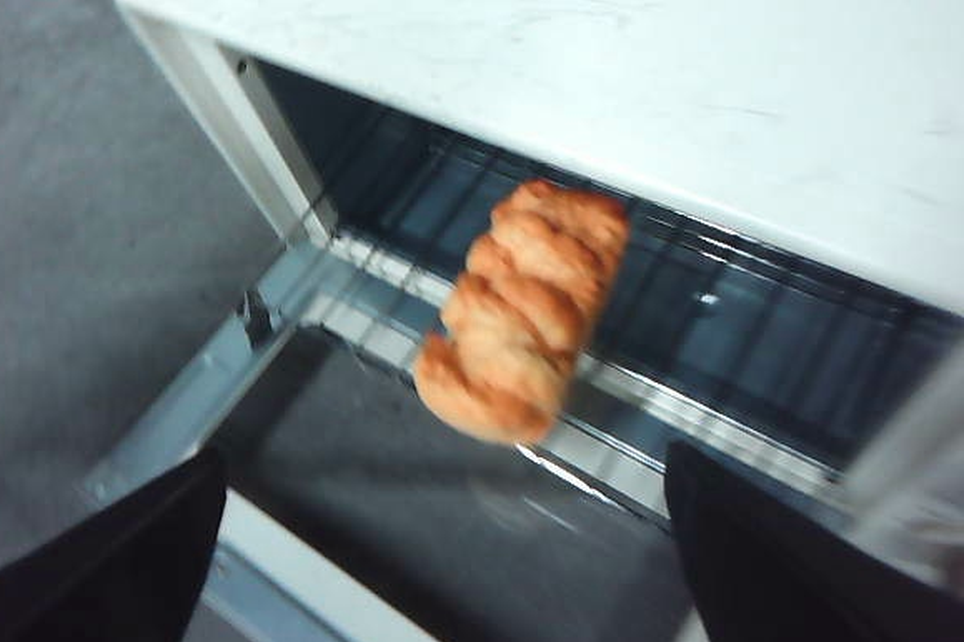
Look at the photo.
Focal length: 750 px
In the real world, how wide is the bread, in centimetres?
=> roughly 5.2 centimetres
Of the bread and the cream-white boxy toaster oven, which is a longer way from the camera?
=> the bread
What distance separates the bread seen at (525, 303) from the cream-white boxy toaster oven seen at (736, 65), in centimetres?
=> roughly 10.6 centimetres
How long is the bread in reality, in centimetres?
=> roughly 10.2 centimetres
